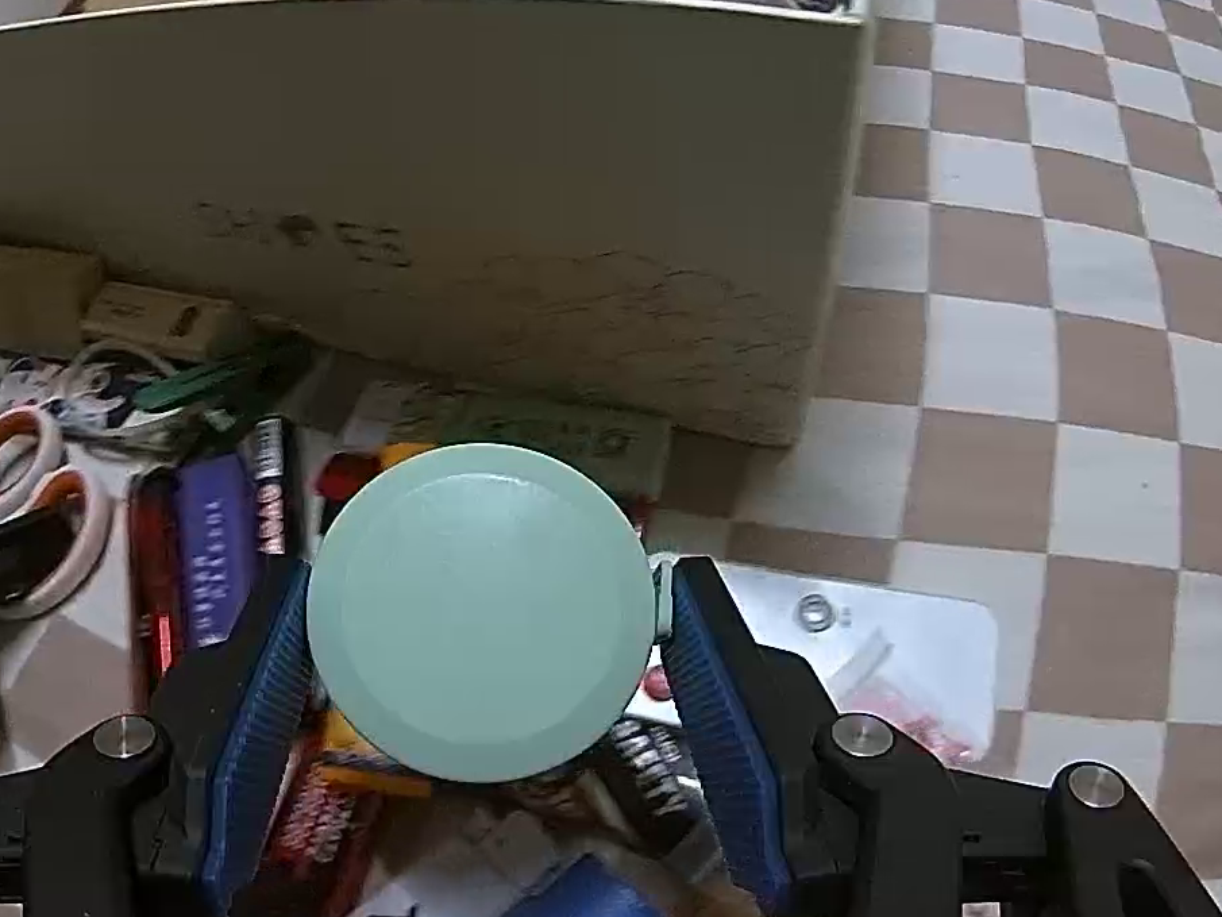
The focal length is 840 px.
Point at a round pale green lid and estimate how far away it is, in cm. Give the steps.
Position in the image: (481, 603)
Endpoints: (361, 490), (602, 732)
Size in pixels = √((602 − 361)² + (732 − 490)²) = 342 px
Real size ≈ 4.7 cm
Depth = focal length × real size ÷ size in pixels = 840 × 4.7 ÷ 342 = 11.5 cm
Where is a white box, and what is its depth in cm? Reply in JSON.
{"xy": [502, 188], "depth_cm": 15.5}
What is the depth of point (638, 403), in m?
0.197
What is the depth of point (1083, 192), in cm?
21.8
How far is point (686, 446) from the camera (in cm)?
19.8
